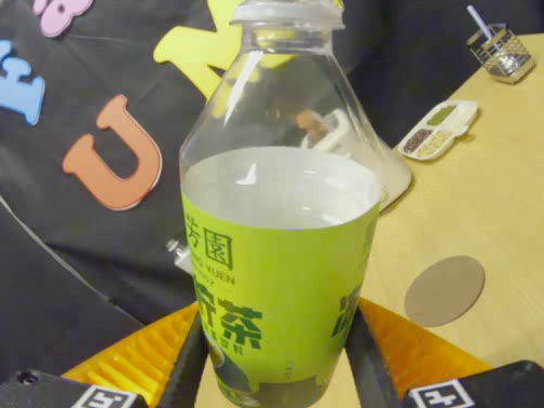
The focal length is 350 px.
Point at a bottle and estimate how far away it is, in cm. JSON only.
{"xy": [281, 196], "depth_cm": 8.5}
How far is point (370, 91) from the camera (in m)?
0.778
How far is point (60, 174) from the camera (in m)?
0.895
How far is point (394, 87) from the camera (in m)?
0.771
